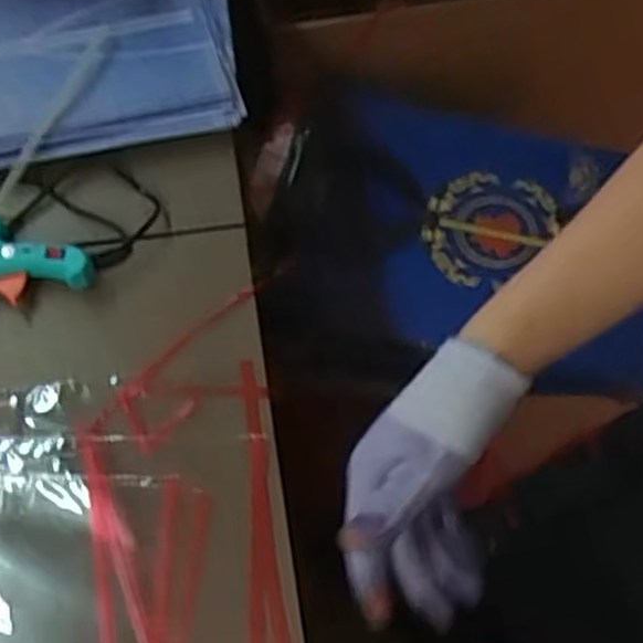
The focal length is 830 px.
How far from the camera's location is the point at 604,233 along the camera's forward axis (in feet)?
1.388

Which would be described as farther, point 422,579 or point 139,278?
point 139,278

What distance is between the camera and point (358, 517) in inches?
16.63

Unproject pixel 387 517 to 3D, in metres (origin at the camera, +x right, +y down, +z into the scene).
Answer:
(0.033, 0.098, 0.415)

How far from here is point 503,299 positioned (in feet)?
1.443

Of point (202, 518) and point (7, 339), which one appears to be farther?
point (7, 339)

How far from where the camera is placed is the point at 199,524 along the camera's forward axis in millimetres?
541

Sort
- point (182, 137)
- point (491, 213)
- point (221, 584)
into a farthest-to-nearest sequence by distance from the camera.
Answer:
point (491, 213), point (182, 137), point (221, 584)

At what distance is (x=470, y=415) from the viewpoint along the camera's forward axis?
1.383 feet

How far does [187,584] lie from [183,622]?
23 millimetres

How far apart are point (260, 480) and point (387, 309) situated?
340 mm

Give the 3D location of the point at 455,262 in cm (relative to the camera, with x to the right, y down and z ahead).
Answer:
(13.6, -6.0, 85.7)

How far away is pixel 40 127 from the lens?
714 mm

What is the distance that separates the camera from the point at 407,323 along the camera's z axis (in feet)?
2.797

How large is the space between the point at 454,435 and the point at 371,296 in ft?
1.478

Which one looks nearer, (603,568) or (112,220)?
(603,568)

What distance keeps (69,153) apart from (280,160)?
1.016ft

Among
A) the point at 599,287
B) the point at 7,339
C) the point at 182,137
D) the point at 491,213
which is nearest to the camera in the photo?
the point at 599,287

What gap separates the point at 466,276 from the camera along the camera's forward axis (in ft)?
2.793

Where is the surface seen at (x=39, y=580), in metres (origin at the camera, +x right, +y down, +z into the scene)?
(-0.181, 0.166, 0.519)

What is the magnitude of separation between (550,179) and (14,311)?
584 millimetres

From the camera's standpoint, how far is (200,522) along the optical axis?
0.541m

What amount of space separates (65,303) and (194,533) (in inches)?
8.64
